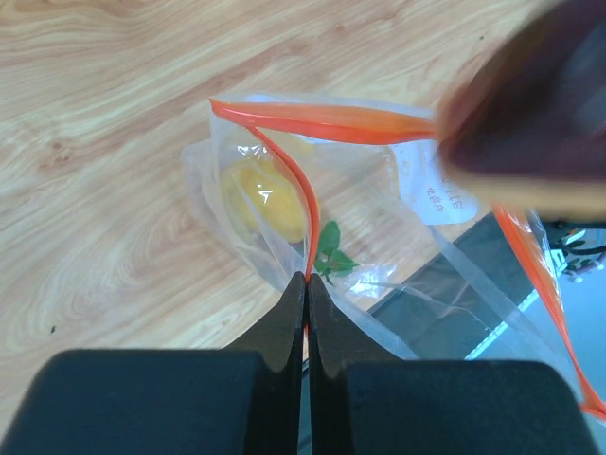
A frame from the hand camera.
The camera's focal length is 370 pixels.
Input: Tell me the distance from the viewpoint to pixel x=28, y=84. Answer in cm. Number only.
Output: 27.7
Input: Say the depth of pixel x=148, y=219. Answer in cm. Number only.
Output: 31.1
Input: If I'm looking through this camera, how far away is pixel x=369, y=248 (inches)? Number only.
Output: 15.2
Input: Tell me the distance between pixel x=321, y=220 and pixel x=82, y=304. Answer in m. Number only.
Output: 0.218
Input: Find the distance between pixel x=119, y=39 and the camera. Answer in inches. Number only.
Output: 11.7
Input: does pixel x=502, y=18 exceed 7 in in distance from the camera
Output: yes
